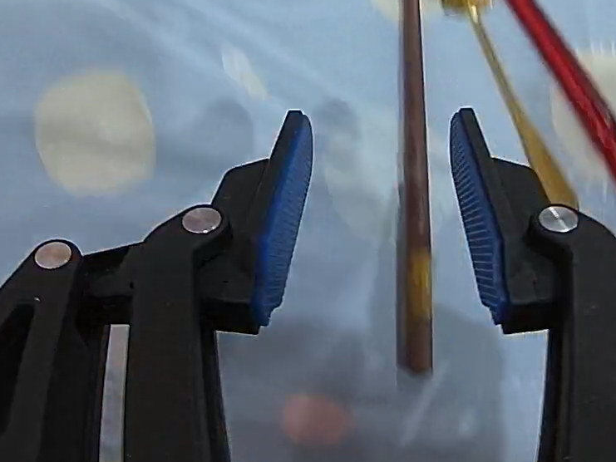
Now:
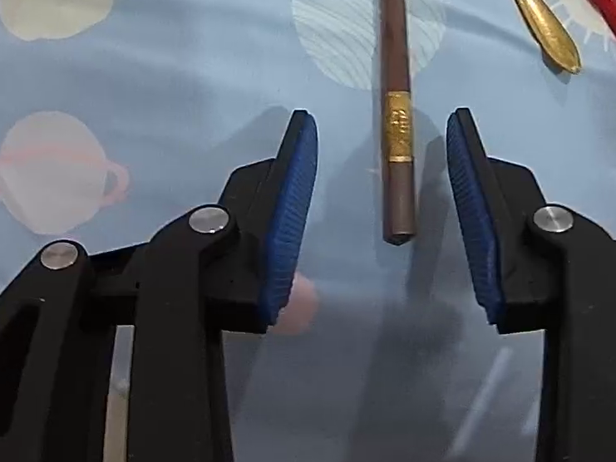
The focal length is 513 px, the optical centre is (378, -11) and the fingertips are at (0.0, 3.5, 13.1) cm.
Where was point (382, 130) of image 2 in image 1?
[405, 285]
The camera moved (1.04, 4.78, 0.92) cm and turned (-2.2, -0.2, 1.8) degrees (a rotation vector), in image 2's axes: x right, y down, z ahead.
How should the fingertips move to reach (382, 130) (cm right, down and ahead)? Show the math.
In image 1: (405, 285)
Lens distortion: too large to triangulate
Estimated depth ≈ 13.3 cm
Right of the camera = (x - centre x) * depth / focal length = (382 - 378) * 13.3 / 513 = 0.1 cm
Down from the camera = (y - centre y) * depth / focal length = (130 - (-11)) * 13.3 / 513 = 3.7 cm
Offset = (right, down, depth) - fingertips = (0.1, 3.7, 13.3) - (0.0, 3.5, 13.1) = (0.1, 0.2, 0.2) cm
Between the fingers? yes
